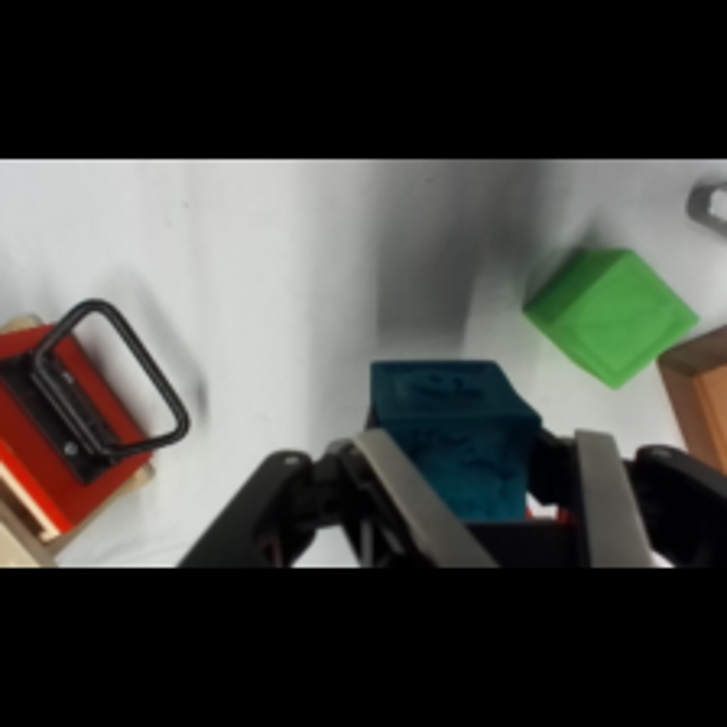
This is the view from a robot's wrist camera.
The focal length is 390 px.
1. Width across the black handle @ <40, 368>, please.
About 6.3 cm, judging by the image.
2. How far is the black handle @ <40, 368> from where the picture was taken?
23.5 cm or so.
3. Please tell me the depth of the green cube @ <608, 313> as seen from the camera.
20.9 cm from the camera.
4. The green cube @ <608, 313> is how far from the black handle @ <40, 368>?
Just about 32.6 cm.
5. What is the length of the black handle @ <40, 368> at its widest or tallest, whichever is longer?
9.4 cm or so.
